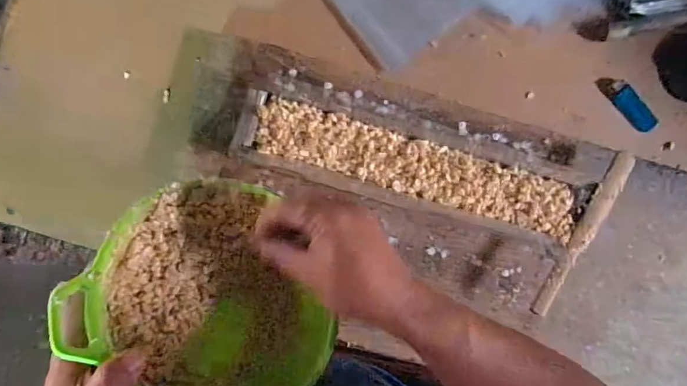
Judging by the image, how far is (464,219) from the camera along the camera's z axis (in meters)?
0.515

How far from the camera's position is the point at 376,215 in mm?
540

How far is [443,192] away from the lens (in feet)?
1.671

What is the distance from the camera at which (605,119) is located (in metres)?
0.636

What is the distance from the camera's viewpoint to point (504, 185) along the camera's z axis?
0.526 meters

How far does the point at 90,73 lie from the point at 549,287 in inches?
24.78

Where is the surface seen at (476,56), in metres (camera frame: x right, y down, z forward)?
(0.174, -0.181, 0.603)

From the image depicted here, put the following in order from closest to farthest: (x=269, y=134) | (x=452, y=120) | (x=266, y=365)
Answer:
(x=266, y=365) → (x=269, y=134) → (x=452, y=120)

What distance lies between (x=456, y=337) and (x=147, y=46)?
553 millimetres

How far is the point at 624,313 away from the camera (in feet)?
1.900

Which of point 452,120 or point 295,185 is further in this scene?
point 452,120

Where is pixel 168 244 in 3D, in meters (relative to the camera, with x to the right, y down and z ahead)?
(-0.157, 0.047, 0.385)

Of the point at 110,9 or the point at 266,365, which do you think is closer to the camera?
the point at 266,365

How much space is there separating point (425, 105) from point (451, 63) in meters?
0.077

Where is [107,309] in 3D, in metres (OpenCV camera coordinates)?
(-0.205, 0.102, 0.368)

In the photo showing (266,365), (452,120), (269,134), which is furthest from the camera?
(452,120)

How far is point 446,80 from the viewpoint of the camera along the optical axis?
0.594 metres

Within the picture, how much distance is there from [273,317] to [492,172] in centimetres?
29.6

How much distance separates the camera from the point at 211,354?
0.416 metres

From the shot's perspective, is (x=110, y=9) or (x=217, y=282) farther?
(x=110, y=9)

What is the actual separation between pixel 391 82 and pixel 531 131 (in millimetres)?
189

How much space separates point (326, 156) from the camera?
49.0 cm

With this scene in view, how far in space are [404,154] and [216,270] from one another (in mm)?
242
